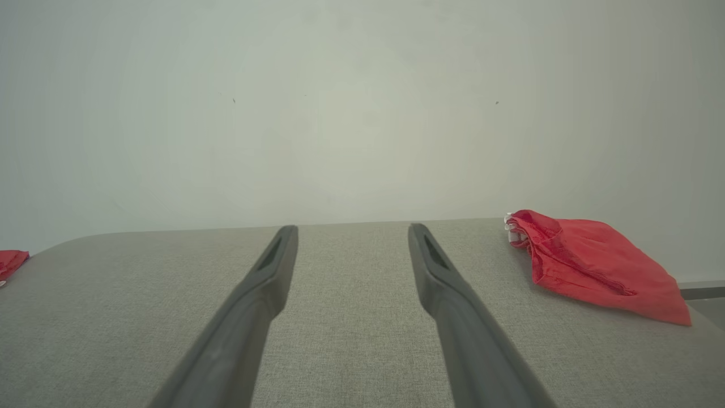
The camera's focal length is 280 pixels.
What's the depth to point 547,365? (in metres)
From the look of it, point 547,365 is 0.231 metres from the camera.

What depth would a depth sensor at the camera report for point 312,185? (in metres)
The depth of point 312,185 is 0.668 metres.

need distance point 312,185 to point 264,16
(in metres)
From point 312,185 to point 264,16 it is 0.356 metres.

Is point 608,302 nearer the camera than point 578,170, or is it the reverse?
Checking point 608,302 against point 578,170, the one with less depth is point 608,302.

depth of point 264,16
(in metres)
Looking through the camera, point 264,16 is about 0.550 metres away.

